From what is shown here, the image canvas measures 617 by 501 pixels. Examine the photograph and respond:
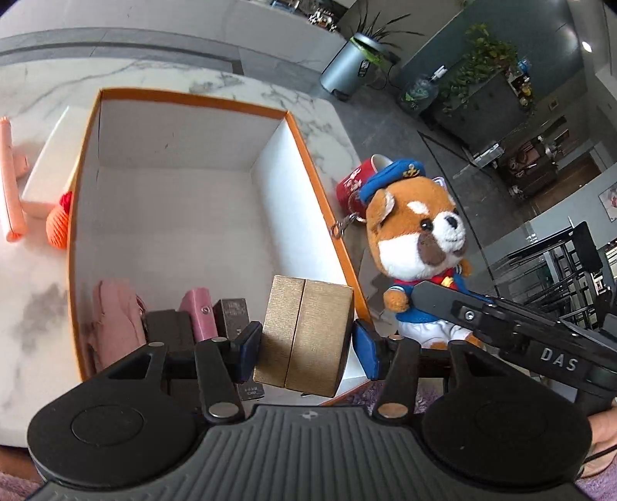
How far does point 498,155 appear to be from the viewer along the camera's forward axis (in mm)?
2904

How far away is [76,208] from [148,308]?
0.126 meters

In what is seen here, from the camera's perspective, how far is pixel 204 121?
0.259 metres

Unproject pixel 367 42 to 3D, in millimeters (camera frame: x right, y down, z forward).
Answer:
(334, -1221, 1277)

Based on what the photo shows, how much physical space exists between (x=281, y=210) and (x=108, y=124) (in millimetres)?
217

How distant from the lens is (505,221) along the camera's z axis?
8.801ft

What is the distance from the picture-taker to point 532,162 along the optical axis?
3.181m

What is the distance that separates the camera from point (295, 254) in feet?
1.024

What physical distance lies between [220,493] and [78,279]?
152 millimetres

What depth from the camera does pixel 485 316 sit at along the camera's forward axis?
128mm

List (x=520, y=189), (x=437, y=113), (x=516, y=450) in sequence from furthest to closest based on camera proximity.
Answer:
(x=520, y=189)
(x=437, y=113)
(x=516, y=450)

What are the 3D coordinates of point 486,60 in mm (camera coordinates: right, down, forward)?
(1495, -1652, 1634)

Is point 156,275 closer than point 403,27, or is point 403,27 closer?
point 156,275

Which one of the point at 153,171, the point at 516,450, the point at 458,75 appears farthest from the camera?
the point at 458,75

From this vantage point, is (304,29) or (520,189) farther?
(520,189)

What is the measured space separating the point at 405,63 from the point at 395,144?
0.936m

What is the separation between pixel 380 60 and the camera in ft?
4.460

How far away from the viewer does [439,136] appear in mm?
2443

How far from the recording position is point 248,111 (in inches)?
10.57

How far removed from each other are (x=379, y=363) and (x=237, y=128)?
11.01 inches

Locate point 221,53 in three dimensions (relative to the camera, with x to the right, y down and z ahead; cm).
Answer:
(-45.9, -107.1, 118.2)

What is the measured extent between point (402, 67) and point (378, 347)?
8.441 feet
